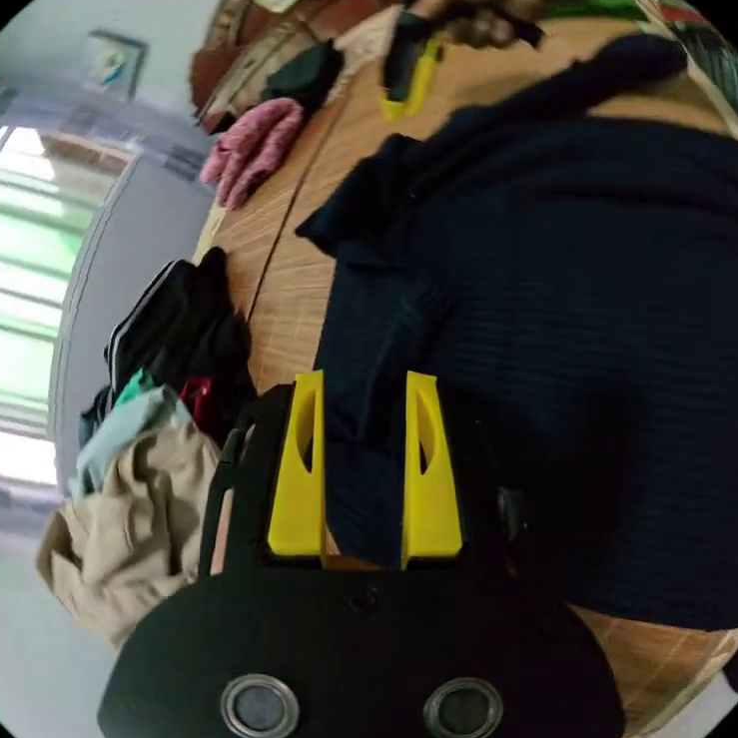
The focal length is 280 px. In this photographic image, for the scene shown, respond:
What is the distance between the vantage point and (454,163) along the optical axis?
11.12 inches

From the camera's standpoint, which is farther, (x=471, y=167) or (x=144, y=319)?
(x=144, y=319)

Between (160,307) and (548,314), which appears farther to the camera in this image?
(160,307)

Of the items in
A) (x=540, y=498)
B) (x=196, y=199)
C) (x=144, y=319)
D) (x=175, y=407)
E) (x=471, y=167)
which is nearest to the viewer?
(x=540, y=498)

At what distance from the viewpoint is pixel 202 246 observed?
124.9 cm

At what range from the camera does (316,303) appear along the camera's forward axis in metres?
0.475

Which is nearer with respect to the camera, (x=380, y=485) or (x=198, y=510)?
(x=380, y=485)

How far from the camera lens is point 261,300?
0.621 m

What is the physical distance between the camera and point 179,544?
33.5 centimetres

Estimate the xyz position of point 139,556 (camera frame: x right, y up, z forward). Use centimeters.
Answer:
(-35.4, -28.5, 28.0)

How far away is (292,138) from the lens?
0.805 meters

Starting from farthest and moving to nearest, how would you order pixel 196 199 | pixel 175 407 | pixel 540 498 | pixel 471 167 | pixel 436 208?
1. pixel 196 199
2. pixel 175 407
3. pixel 436 208
4. pixel 471 167
5. pixel 540 498

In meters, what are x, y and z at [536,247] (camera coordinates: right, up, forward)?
(0.170, 0.125, 0.242)

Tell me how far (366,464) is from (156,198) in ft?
8.978

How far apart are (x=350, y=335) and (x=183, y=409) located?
324mm

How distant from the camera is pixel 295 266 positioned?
0.552 m

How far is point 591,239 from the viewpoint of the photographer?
0.204m

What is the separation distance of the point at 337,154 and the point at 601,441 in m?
0.753

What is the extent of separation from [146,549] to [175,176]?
278.9 cm

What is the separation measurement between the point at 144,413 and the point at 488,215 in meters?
0.585

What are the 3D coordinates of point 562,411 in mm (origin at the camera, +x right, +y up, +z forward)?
(163, -34, 202)

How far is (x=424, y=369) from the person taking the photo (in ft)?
0.981

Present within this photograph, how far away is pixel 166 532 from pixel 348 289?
1.546 feet
